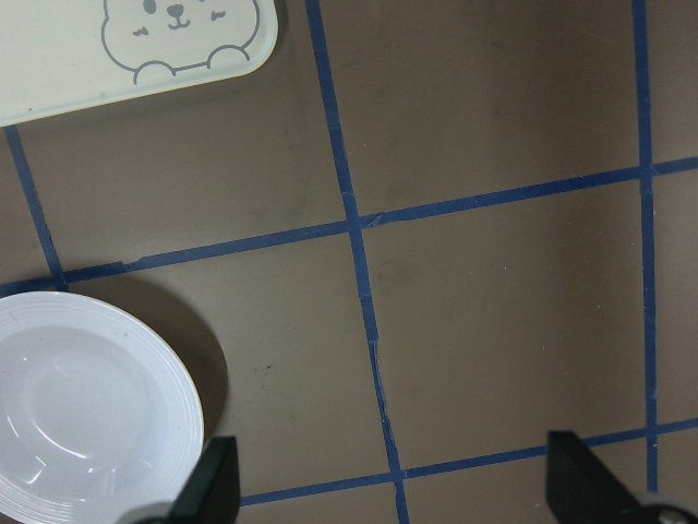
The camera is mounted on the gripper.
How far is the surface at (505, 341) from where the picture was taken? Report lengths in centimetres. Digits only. 43.6
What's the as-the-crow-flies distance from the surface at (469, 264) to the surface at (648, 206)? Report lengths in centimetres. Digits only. 15.2
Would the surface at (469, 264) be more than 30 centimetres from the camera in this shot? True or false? true
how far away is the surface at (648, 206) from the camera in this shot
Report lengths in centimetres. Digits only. 41.0
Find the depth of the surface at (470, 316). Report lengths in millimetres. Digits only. 430
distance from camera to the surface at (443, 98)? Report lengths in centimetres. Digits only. 38.4
